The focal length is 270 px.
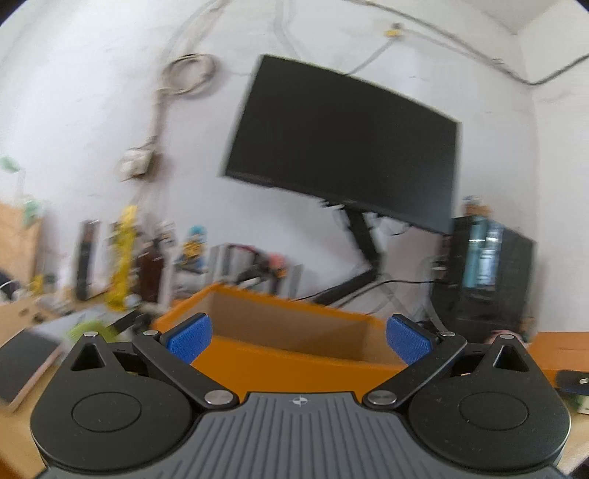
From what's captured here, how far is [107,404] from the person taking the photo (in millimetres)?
47

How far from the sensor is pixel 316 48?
860 mm

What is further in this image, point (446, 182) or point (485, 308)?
point (485, 308)

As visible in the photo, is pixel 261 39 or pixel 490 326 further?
pixel 261 39

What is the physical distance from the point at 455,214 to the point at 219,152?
0.877m

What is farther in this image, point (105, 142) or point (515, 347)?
point (105, 142)

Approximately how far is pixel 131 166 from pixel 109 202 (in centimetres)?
16.8

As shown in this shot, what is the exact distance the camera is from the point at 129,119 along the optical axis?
2.600 feet

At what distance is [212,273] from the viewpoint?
2.691 ft

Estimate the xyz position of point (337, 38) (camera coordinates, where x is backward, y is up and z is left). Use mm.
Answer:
(-867, 865, -142)

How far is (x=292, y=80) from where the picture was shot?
59.2 centimetres

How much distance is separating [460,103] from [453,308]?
2.856 feet

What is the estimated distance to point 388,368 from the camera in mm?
224

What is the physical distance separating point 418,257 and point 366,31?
0.970 m

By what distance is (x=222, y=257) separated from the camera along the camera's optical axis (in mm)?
830

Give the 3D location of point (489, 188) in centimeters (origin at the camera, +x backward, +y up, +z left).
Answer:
(-95.1, 26.8, -79.2)

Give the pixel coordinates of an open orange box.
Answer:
[286,354]

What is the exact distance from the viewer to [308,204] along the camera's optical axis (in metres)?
0.869
